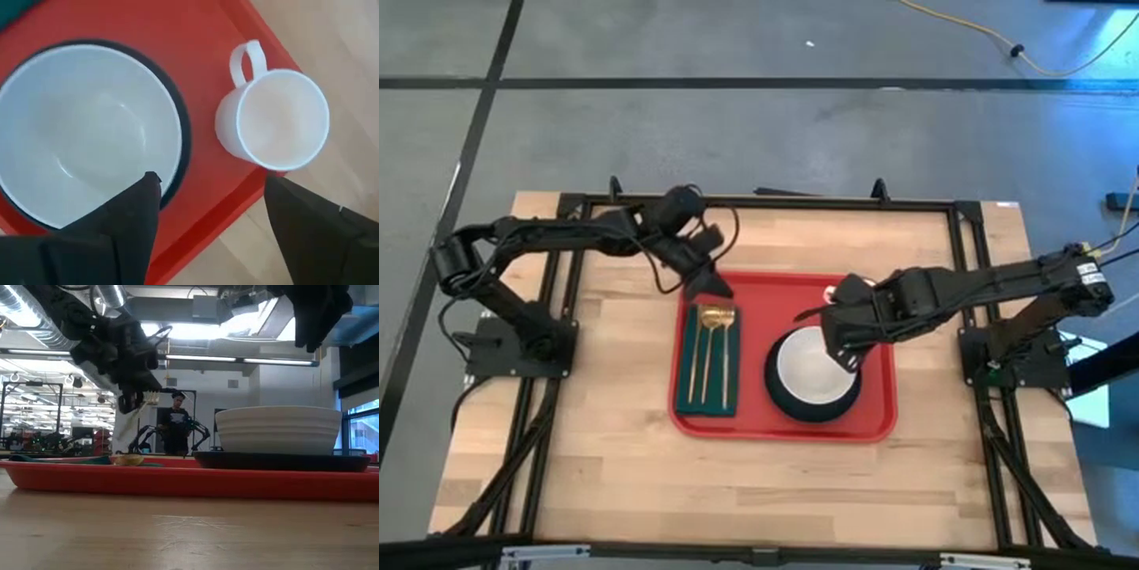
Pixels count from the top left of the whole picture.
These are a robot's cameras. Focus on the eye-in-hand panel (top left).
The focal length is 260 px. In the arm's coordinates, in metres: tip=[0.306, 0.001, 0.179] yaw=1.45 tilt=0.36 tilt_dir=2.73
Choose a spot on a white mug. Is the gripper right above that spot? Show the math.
White mug: at (282, 119)
Going straight down, the gripper lands at: (185, 162)
Gap right in the image ≈ 0.097 m
Gap up in the image ≈ 0.039 m
Image right, in the arm's axes = (cos(yaw), sin(yaw)) = (cos(1.45), sin(1.45)) = (0.121, 0.993)
Image up, in the arm's axes = (-sin(yaw), cos(yaw)) = (-0.993, 0.121)
Move = gap right × image right + gap up × image up = 0.097 × (0.121, 0.993) + 0.039 × (-0.993, 0.121) = (-0.027, 0.101) m
New position = tip + move = (0.306, 0.001) + (-0.027, 0.101) = (0.279, 0.102) m
Distance to move = √((-0.027)² + 0.101²) = 0.105 m
Lined up (within 0.02 m)? 0.105 ≥ 0.02, so no
